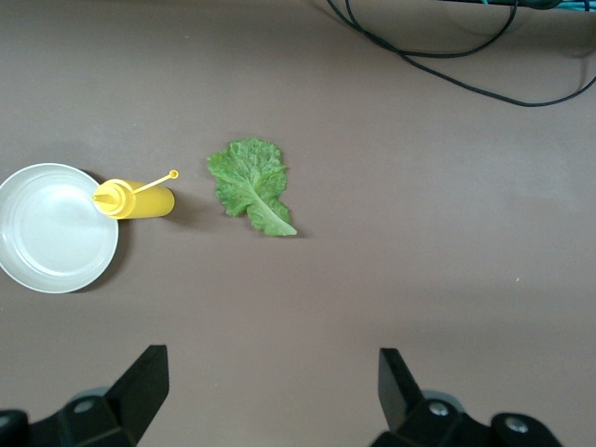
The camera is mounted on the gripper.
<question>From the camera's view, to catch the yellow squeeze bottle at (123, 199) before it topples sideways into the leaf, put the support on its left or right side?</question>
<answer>right</answer>
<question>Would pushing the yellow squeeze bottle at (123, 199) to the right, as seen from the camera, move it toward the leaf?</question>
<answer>yes</answer>
